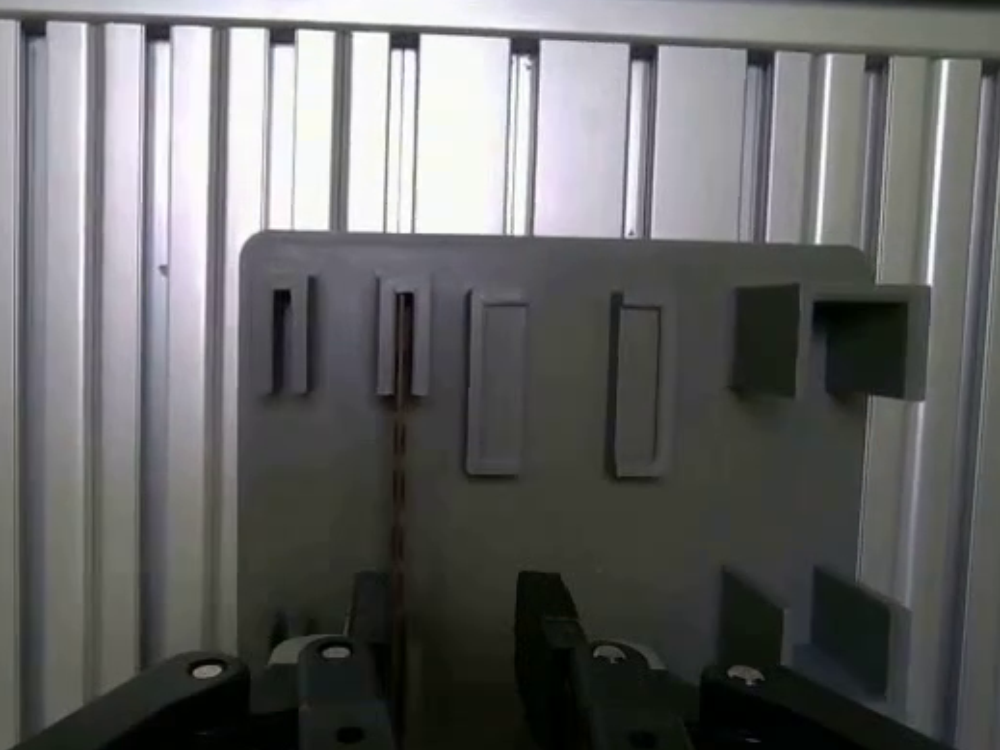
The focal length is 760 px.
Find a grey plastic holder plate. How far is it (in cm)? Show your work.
Position in the image: (586, 444)
Opposite edges: (240, 476), (860, 487)
Apparent span = √((860 − 240)² + (487 − 476)²) = 620 px
Real span ≈ 20.5 cm
Distance = focal length × real span ÷ apparent span = 760 × 20.5 ÷ 620 = 25.1 cm
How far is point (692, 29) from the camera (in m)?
0.25
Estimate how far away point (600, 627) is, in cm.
25.0
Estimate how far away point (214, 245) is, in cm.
24.7
